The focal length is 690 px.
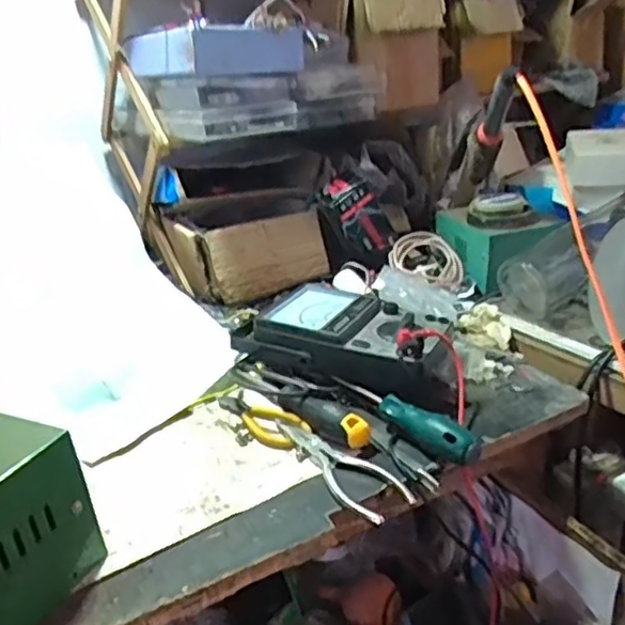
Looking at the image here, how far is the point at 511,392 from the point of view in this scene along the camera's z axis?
2.032ft

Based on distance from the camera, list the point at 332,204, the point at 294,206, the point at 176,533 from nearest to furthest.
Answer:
the point at 176,533 → the point at 332,204 → the point at 294,206

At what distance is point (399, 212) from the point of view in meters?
0.899

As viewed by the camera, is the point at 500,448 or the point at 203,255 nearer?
the point at 500,448

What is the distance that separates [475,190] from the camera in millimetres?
855

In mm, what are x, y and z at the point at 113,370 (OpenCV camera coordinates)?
(-189, 55, 653)

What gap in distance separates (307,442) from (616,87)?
83.3 cm

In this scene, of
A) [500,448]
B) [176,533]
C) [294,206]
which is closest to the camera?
[176,533]

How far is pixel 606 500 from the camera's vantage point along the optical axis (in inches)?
25.99

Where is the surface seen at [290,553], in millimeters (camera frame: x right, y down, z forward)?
(-15, 164, 463)

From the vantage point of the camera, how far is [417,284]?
0.756 m

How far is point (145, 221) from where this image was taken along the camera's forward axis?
2.916ft

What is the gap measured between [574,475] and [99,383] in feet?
1.506

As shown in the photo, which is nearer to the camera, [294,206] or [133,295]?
[133,295]

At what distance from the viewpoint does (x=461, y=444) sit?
1.700ft

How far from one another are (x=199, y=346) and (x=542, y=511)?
0.354 meters

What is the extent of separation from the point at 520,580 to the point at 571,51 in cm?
74.5

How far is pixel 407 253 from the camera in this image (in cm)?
85.2

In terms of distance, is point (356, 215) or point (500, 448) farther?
point (356, 215)

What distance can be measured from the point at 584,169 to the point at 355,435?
20.78 inches

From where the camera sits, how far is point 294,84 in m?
0.734

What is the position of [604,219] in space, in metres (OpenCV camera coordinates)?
(0.333, -0.106, 0.790)

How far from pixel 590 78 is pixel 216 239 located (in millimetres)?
599
